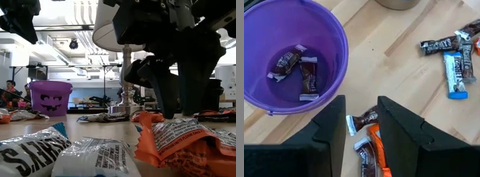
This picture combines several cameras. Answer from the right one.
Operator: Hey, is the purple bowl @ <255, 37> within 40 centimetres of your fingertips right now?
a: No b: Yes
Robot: b
